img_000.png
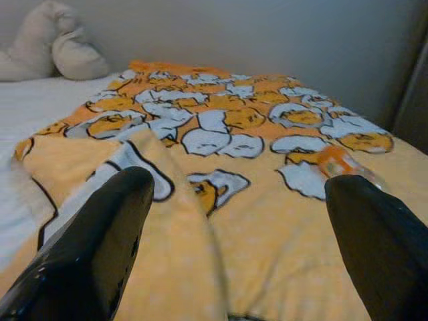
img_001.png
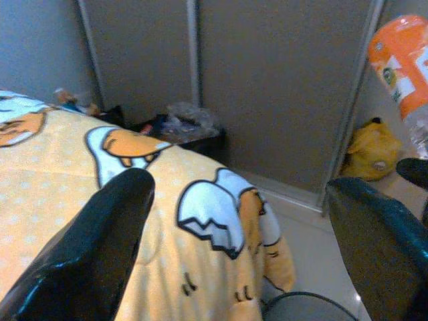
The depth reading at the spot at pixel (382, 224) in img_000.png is 7.0cm.
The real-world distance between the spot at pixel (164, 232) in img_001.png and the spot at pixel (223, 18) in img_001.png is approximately 90.9cm.
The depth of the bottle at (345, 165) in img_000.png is 43.7cm.
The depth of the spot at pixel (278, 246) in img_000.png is 33.0cm.
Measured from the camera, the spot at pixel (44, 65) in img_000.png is 110.9cm away.
